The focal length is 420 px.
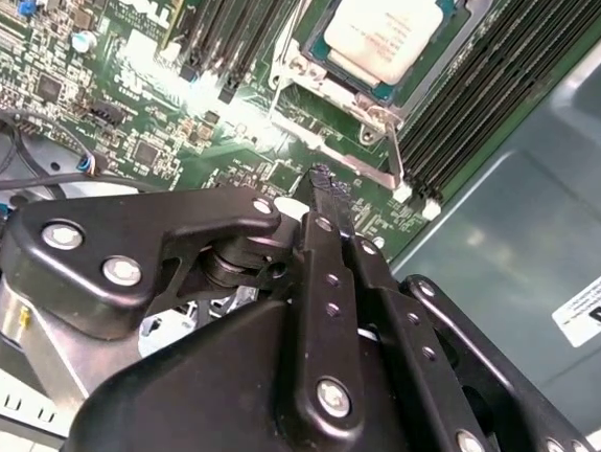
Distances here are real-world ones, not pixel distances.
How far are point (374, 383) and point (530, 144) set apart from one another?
6.93 inches

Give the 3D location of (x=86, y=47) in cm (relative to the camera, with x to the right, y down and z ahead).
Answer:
(-10.3, -8.6, 19.5)

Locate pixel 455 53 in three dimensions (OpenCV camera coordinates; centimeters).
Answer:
(7.4, -8.2, 20.0)

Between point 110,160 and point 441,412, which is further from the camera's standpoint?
point 110,160

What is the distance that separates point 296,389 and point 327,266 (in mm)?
40

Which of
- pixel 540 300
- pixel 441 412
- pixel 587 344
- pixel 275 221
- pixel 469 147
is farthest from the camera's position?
pixel 469 147

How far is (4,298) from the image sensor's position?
69mm

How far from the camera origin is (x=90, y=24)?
195 millimetres

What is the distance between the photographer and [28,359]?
0.233 ft

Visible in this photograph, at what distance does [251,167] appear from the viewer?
236 mm

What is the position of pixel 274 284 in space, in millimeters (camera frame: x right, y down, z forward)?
(-7, 16, 114)

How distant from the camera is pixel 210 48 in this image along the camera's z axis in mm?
197

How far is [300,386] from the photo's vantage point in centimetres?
6.2

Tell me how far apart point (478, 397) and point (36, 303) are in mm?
99

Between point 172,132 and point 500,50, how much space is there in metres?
0.170

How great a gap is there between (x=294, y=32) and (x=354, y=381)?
6.82 inches

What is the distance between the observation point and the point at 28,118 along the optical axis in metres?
0.222

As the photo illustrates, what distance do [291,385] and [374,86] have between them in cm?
17.3

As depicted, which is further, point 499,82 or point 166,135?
point 166,135

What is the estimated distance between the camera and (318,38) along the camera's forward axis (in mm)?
195

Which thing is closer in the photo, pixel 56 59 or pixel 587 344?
pixel 587 344

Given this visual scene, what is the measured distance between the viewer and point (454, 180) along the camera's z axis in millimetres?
235

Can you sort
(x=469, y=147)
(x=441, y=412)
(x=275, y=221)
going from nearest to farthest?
(x=441, y=412)
(x=275, y=221)
(x=469, y=147)
